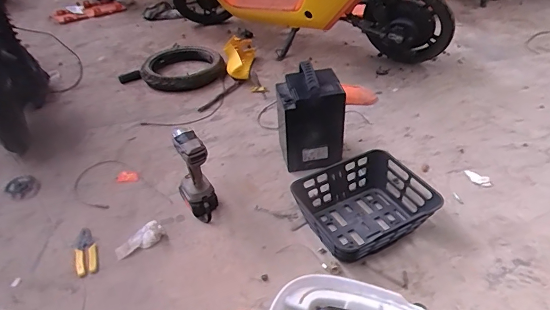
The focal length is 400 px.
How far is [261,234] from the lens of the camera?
108.6 centimetres

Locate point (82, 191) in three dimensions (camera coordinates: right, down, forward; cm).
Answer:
(-57.6, 10.9, 119.3)

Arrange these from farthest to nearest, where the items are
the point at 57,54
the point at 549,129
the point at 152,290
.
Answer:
the point at 57,54, the point at 549,129, the point at 152,290

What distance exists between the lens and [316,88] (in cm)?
113.9

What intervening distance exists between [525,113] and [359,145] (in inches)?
27.68

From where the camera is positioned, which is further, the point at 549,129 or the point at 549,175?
the point at 549,129

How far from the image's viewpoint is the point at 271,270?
0.997 metres

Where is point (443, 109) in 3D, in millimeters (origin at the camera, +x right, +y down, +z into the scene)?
(670, -181, 1583)

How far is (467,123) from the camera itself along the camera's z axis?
4.919 ft

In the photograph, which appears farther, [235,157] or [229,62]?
[229,62]

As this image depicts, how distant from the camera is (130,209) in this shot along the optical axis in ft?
3.764

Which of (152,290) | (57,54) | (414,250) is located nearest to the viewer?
(152,290)

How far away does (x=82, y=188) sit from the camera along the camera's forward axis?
3.997 feet

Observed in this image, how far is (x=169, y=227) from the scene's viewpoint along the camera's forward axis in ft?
3.603

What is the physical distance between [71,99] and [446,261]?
4.823ft

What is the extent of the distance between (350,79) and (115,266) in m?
1.229

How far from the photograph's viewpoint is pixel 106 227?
1092 mm

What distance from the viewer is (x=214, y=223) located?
1116 mm

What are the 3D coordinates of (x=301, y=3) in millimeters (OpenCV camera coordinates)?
(124, -694, 1831)

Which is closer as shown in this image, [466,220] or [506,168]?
[466,220]

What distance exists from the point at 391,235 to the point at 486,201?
1.370 ft

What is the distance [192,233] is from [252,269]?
20.5cm

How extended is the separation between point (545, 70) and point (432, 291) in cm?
148.2
